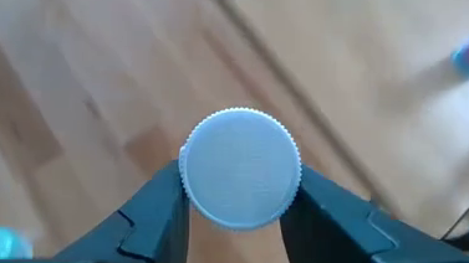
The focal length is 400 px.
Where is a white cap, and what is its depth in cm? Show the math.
Position in the image: (239, 163)
Edge pixels: (190, 134), (291, 202)
Span in the image = sqrt((291 - 190)^2 + (202 - 134)^2) = 122 px
Actual span: about 2.6 cm
Distance = focal length * actual span / span in the image = 400 * 2.6 / 122 = 8.5 cm
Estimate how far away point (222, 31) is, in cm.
43.9
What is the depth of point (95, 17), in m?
0.405
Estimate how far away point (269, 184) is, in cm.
8.6
